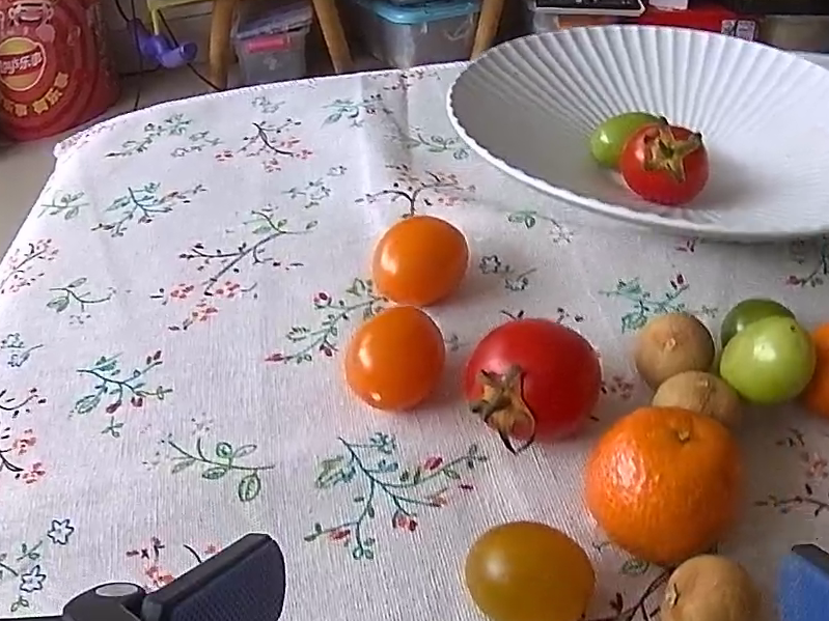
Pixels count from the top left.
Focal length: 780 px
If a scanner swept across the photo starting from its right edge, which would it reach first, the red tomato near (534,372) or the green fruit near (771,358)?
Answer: the green fruit
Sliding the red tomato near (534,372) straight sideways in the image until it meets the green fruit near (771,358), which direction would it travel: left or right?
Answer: right
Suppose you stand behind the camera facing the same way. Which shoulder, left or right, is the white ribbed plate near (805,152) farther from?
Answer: left
